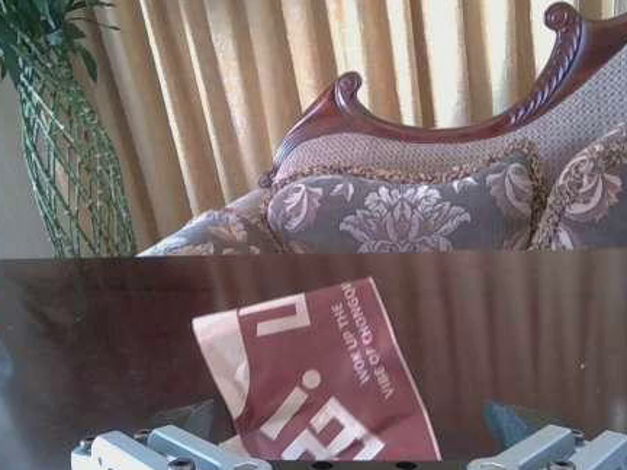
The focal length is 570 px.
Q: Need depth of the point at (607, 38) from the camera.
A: 1.373 m
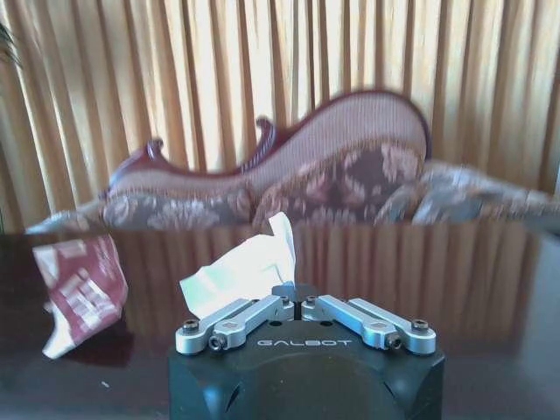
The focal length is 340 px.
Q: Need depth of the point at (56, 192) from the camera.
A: 2.419 m
